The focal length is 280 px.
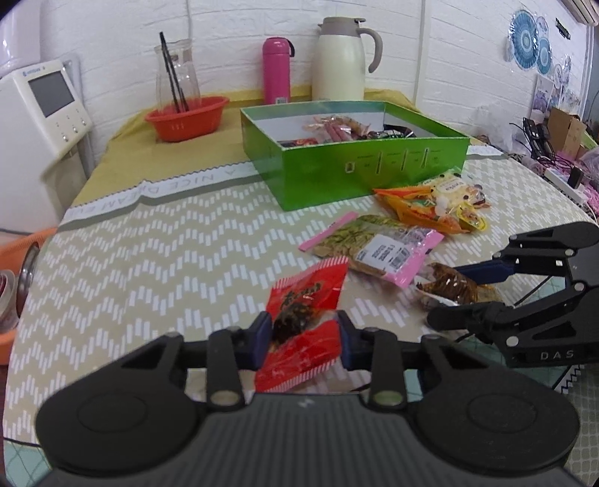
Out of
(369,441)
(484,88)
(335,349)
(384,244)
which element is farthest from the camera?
(484,88)

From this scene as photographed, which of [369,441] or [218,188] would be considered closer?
[369,441]

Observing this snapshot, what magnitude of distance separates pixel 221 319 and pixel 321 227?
13.3 cm

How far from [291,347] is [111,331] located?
14.6 centimetres

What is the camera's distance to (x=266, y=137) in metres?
0.28

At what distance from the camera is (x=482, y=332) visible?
0.15m

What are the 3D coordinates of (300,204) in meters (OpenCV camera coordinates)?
(-0.009, -0.047, 0.289)

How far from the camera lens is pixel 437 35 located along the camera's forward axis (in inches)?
25.19

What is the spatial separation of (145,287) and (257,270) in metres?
0.10

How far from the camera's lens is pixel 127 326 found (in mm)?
175

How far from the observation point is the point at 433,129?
0.39m

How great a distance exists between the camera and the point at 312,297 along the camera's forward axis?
15.9 centimetres

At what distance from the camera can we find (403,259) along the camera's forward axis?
19.4 cm

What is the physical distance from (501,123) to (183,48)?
3.578ft

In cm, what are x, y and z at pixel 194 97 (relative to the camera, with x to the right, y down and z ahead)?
(-23.7, -31.4, 48.2)

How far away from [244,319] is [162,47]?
51.6 centimetres

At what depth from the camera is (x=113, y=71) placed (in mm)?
439

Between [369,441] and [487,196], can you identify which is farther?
[487,196]

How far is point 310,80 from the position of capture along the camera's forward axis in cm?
65.3

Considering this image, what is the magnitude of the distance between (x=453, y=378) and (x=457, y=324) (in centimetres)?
11.8

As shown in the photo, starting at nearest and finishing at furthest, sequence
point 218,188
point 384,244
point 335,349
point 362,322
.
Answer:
point 335,349
point 362,322
point 384,244
point 218,188

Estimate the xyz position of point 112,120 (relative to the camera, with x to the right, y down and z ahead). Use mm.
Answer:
(-492, -324, 515)

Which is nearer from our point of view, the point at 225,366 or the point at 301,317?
the point at 225,366
